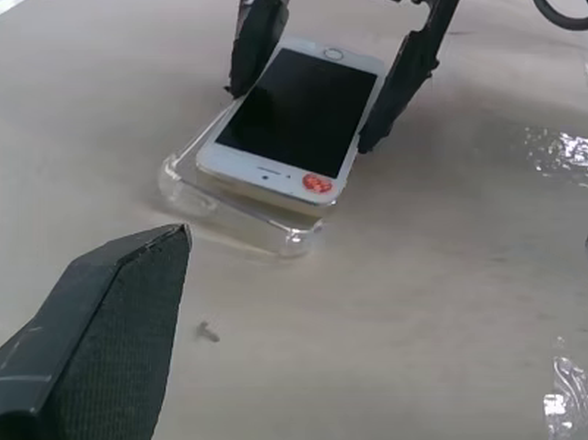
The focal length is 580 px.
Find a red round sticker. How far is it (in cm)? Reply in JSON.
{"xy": [318, 185], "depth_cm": 21.6}
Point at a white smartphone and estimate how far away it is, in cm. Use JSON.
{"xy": [283, 144], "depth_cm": 23.0}
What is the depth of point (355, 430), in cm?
15.6
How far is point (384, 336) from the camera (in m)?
0.183
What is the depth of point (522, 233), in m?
0.231
